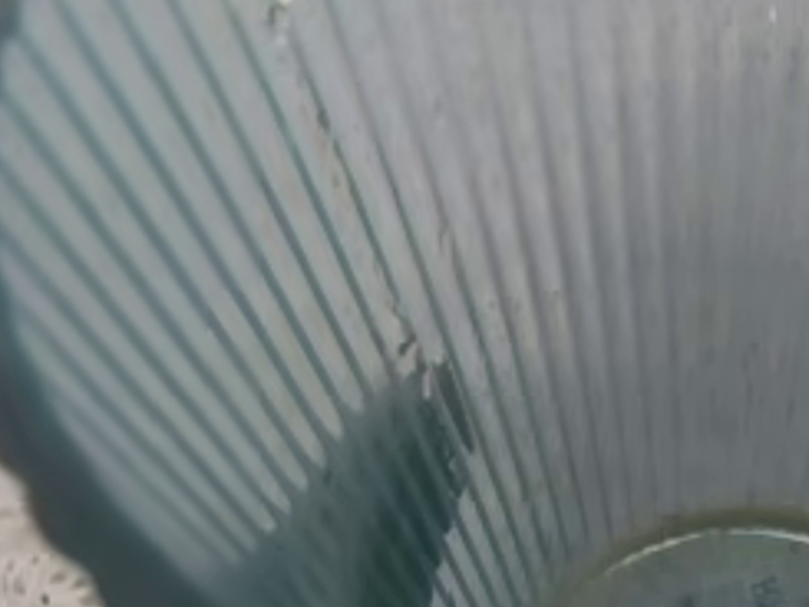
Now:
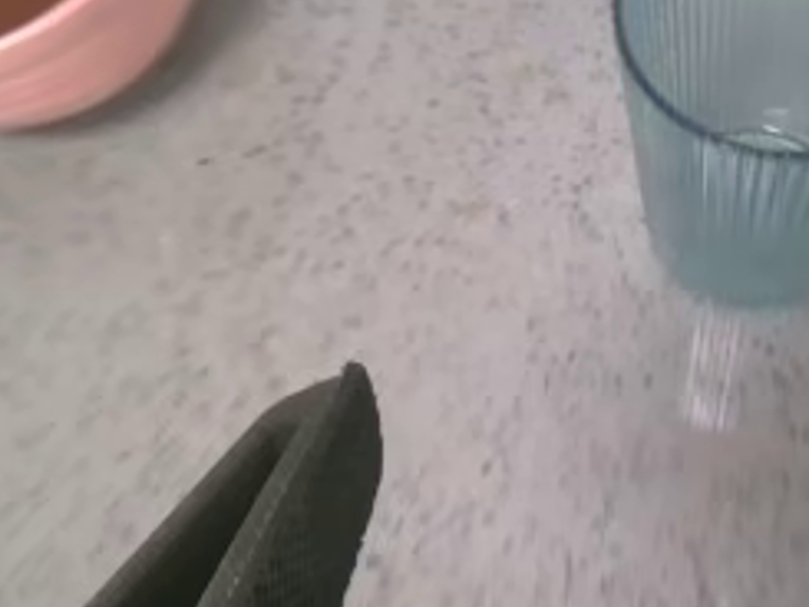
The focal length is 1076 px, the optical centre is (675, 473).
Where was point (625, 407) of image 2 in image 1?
out of view
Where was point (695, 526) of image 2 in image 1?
out of view
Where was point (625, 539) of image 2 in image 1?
out of view
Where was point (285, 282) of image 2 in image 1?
out of view
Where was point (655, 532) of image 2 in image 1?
out of view
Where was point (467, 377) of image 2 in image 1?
out of view
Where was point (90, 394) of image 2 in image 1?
out of view
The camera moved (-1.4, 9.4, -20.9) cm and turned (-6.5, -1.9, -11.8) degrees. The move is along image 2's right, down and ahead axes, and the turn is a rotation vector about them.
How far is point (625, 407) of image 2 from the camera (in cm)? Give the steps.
Match in image 1: out of view, so can't triangulate
Depth ≈ 34.2 cm
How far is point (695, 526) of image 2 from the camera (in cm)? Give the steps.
Match in image 1: out of view, so can't triangulate
Depth ≈ 33.2 cm
